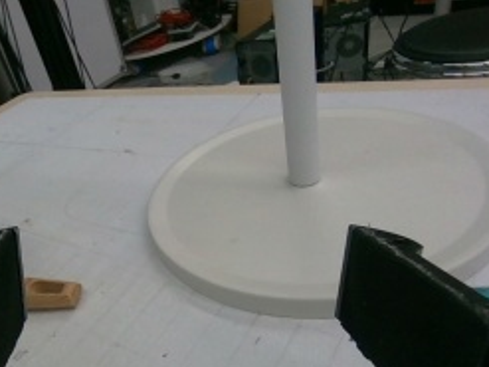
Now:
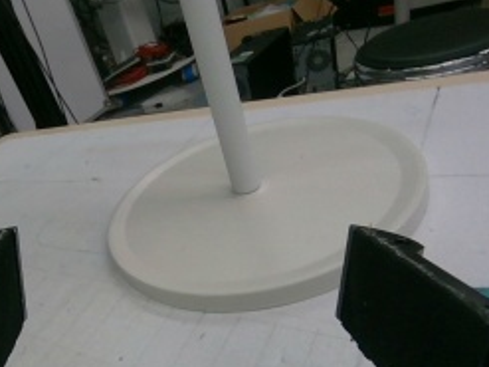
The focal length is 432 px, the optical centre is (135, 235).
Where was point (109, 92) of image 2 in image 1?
[127, 57]
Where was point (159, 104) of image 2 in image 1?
[177, 74]
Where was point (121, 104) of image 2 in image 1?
[138, 71]
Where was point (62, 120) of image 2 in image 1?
[79, 82]
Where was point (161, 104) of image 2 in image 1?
[179, 75]
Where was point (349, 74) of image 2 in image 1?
[377, 62]
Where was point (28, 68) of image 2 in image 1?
[49, 24]
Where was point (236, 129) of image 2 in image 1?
[306, 116]
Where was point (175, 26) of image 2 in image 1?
out of view
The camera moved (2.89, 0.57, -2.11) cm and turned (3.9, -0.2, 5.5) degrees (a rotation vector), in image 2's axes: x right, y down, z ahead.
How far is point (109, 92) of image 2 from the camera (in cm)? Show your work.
Same point in image 1: (127, 57)
Lens distortion: small
With the camera's turn undone = (127, 57) rotated by (-3.9, 0.2, -5.5) degrees = (113, 92)
Disparity in x = 113 - 109 = 4 px, too small to triangulate
Estimated depth: about 293.1 cm
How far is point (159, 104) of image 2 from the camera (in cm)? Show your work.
Same point in image 1: (177, 74)
Lens distortion: small
With the camera's turn undone = (177, 74) rotated by (-3.9, 0.2, -5.5) degrees = (164, 103)
Disparity in x = 164 - 159 = 5 px, too small to triangulate
Estimated depth: about 274.7 cm
